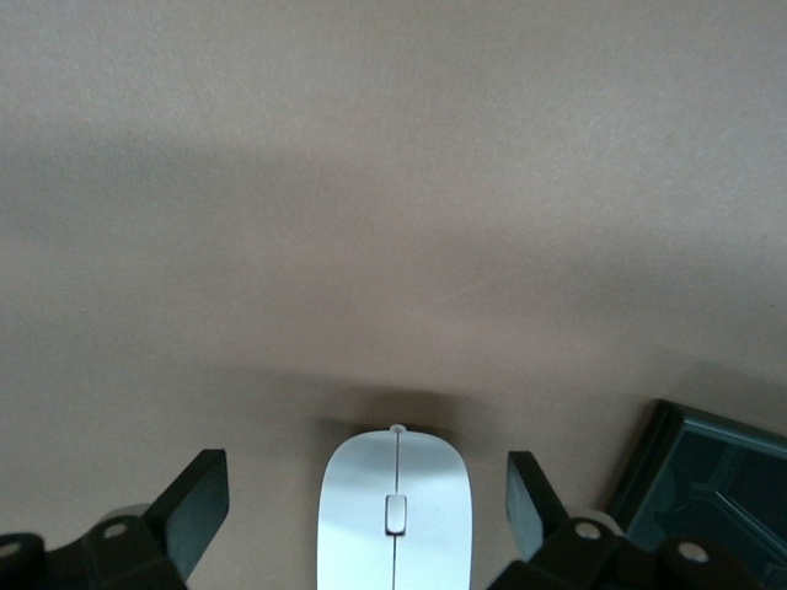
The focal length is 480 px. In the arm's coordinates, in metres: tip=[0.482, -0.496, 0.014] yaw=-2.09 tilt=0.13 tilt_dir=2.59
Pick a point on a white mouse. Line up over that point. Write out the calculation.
White mouse: pixel (394, 515)
Where the gripper would land: (367, 478)
Gap right in the picture ≈ 0.009 m
Gap up in the picture ≈ -0.013 m
Picture right, in the arm's axes = (cos(yaw), sin(yaw)) = (cos(-2.09), sin(-2.09)) = (-0.496, -0.868)
Picture up, in the arm's axes = (-sin(yaw), cos(yaw)) = (0.868, -0.496)
Move = gap right × picture right + gap up × picture up = 0.009 × (-0.496, -0.868) + (-0.013) × (0.868, -0.496) = (-0.016, -0.001) m
New position = tip + move = (0.482, -0.496) + (-0.016, -0.001) = (0.466, -0.497) m
Length of the move = √((-0.016)² + (-0.001)²) = 0.016 m
Lined up already (within 0.02 m)? 0.016 < 0.02, so yes
